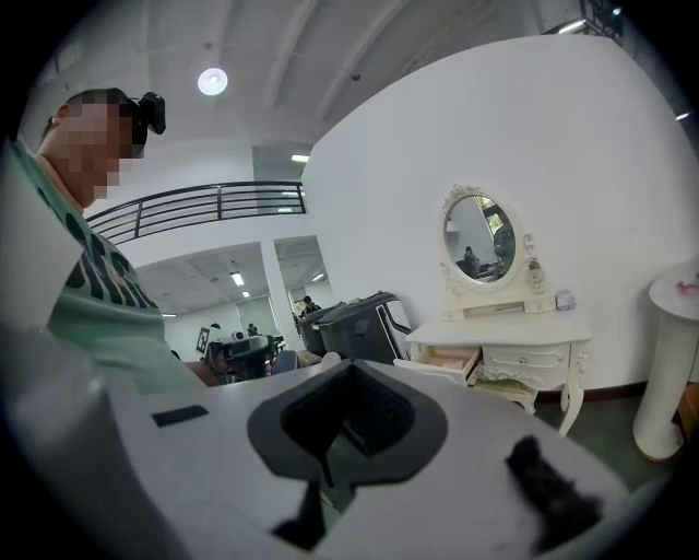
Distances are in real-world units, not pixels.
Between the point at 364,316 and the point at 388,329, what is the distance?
221mm

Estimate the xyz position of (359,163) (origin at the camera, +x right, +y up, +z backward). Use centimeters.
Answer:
(7.2, 128.7, -160.8)

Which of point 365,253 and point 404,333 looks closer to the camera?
point 404,333

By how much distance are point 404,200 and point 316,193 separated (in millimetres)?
1858

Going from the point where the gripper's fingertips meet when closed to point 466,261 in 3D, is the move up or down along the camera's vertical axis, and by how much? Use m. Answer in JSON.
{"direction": "up", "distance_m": 0.176}

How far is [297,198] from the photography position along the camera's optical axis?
118.58 inches

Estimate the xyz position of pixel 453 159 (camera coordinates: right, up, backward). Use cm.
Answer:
(68.1, 81.8, -87.0)

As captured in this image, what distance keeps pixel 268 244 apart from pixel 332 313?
1.848 meters

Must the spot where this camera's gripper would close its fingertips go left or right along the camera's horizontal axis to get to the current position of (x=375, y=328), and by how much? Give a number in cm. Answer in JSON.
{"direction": "right", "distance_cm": 16.0}

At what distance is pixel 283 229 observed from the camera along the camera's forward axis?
2606 mm

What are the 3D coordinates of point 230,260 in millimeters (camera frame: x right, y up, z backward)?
(-2531, 390, -2952)

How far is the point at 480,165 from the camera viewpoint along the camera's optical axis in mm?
751

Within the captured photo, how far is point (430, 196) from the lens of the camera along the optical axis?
109.0 cm

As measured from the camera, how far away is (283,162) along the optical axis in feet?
10.796

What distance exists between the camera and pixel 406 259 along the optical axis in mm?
1417

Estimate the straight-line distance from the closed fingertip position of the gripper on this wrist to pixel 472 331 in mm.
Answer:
953

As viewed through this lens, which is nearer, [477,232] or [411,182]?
[477,232]

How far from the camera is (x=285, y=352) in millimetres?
1435

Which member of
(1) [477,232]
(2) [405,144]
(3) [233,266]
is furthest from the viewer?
(3) [233,266]

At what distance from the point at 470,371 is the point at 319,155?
3.132 meters

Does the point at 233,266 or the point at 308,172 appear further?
the point at 233,266

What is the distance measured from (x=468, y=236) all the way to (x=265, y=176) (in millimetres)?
3960

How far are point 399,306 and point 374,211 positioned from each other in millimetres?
980

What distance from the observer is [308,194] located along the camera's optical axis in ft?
9.297

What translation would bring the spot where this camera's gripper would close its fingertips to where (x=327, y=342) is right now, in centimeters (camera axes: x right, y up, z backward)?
(-19.5, -43.4, -111.2)

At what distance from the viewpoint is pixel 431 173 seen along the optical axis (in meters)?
1.028

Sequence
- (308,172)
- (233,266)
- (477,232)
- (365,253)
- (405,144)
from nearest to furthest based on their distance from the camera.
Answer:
(477,232) → (405,144) → (365,253) → (308,172) → (233,266)
